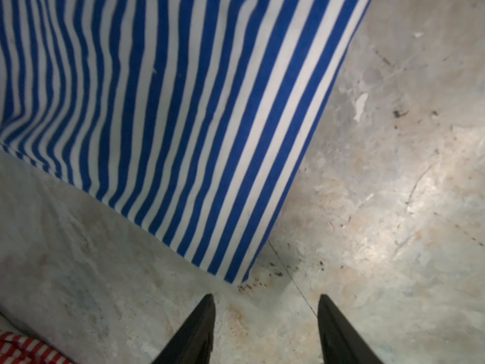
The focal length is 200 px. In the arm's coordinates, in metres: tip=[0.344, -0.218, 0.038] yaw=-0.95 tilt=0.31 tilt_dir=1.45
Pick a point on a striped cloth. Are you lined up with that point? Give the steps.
Striped cloth: at (162, 101)
Going straight down, the gripper lands at: (277, 260)
Offset right in the image ~ -0.062 m
Offset up in the image ~ 0.086 m
Image right, in the arm's axes = (cos(yaw), sin(yaw)) = (cos(-0.95), sin(-0.95)) = (0.582, -0.813)
Image up, in the arm's axes = (-sin(yaw), cos(yaw)) = (0.813, 0.582)
Move = offset right * image right + offset up * image up = -0.062 * (0.582, -0.813) + 0.086 * (0.813, 0.582) = (0.034, 0.100) m
Goal = tip + move = (0.344, -0.218) + (0.034, 0.100) = (0.378, -0.118) m
Length of the move = sqrt(0.034**2 + 0.100**2) = 0.106 m
Lined up (within 0.02 m)? 0.106 >= 0.02, so no
